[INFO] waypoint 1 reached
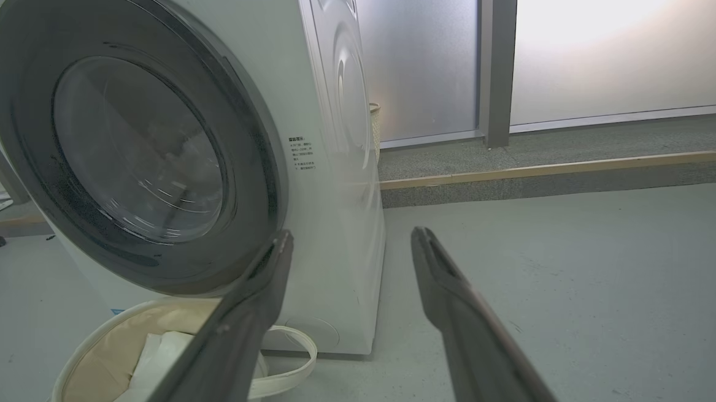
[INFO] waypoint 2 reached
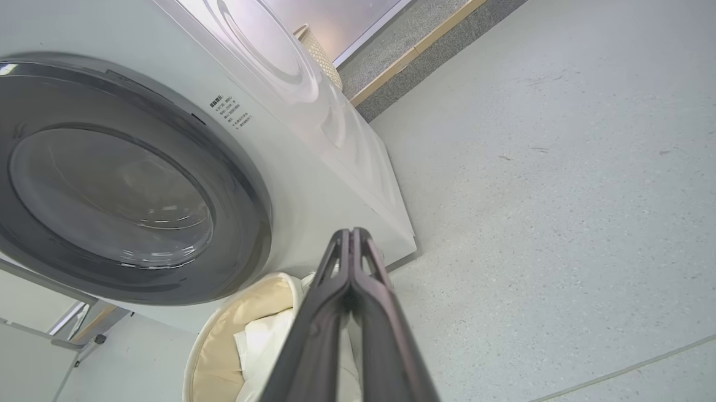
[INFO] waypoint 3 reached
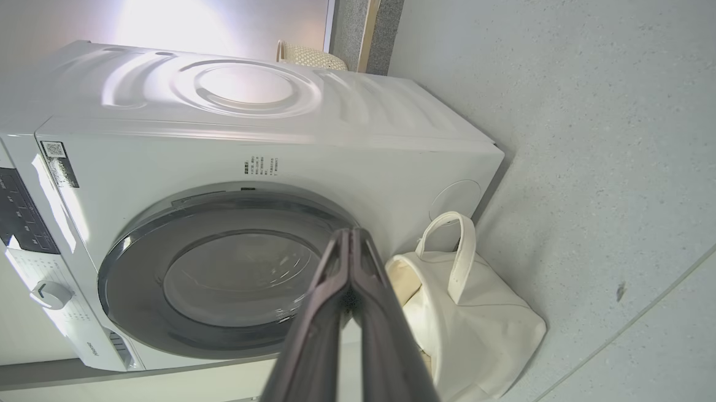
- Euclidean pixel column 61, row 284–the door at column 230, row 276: 25.6 cm.
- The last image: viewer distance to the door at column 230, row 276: 57.8 cm.
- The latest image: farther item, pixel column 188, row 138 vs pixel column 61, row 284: Pixel column 61, row 284.
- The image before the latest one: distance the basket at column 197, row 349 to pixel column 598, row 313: 69.7 cm.
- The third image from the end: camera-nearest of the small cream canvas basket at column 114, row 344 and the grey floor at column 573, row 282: The small cream canvas basket.
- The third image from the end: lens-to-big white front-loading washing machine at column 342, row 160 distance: 46.6 cm.
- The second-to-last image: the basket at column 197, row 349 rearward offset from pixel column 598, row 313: 20.9 cm.
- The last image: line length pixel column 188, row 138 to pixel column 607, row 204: 58.5 cm.
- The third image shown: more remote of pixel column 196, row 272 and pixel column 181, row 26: Pixel column 181, row 26.
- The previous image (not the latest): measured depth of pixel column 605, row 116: 55.1 cm.
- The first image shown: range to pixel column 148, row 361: 56.9 cm.
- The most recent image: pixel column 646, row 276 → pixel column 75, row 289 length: 82.2 cm.
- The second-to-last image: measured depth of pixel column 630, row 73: 56.4 cm.
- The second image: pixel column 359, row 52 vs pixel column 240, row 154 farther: Pixel column 359, row 52.
